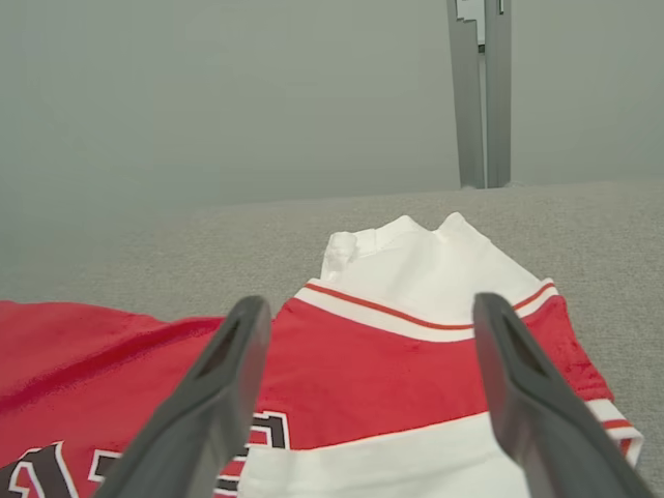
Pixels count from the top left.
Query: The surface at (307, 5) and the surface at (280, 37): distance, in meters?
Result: approximately 0.058m
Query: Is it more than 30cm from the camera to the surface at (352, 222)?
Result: yes
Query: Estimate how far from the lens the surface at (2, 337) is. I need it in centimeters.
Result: approximately 33.5cm
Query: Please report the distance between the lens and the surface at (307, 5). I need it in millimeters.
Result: approximately 689mm
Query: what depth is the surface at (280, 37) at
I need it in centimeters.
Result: approximately 71.9cm
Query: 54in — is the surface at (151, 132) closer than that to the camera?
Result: yes
